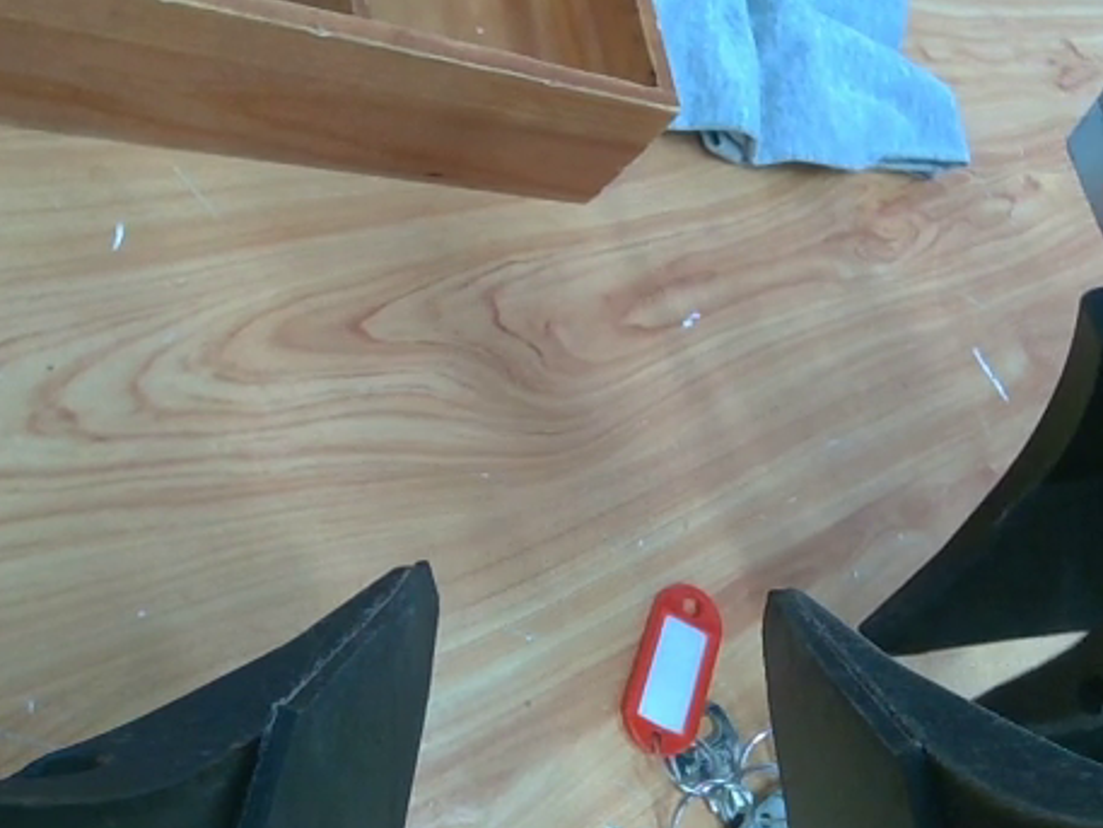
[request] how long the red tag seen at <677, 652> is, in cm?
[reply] 4.8 centimeters
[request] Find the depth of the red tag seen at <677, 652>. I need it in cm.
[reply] 25.7 centimeters
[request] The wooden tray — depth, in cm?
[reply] 18.7 centimeters
